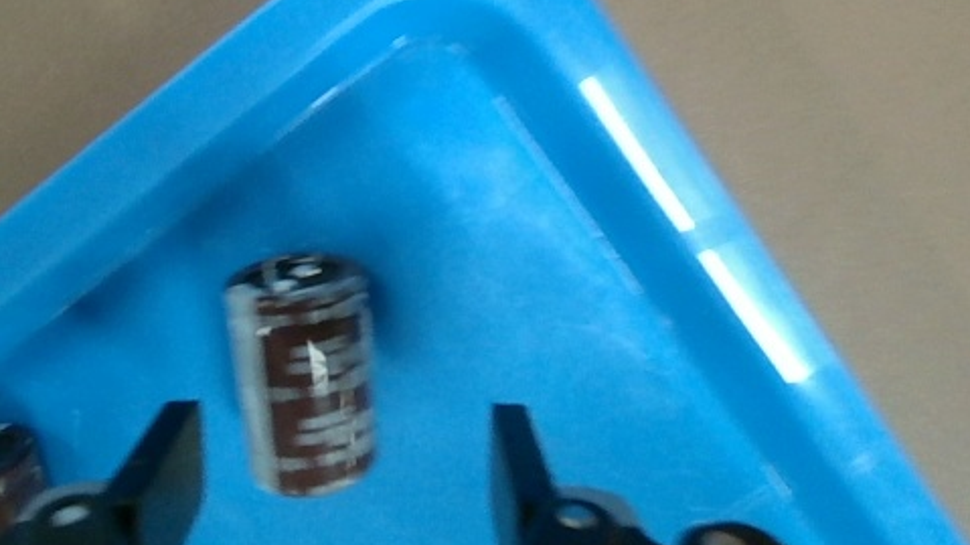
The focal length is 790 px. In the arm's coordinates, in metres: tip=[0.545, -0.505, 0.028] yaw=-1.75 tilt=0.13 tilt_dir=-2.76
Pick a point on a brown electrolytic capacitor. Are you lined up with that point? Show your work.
Brown electrolytic capacitor: pixel (306, 373)
Spot straight below the gripper: (343, 436)
Error right in the picture ~ -0.007 m
Error up in the picture ~ 0.017 m
Picture right, in the arm's axes = (cos(yaw), sin(yaw)) = (cos(-1.75), sin(-1.75)) = (-0.178, -0.984)
Picture up, in the arm's axes = (-sin(yaw), cos(yaw)) = (0.984, -0.178)
Move = error right * picture right + error up * picture up = -0.007 * (-0.178, -0.984) + 0.017 * (0.984, -0.178) = (0.018, 0.004) m
Target = tip + move = (0.545, -0.505) + (0.018, 0.004) = (0.563, -0.501) m
Distance to move = sqrt(0.018**2 + 0.004**2) = 0.018 m
Lined up (within 0.02 m)? 0.018 < 0.02, so yes
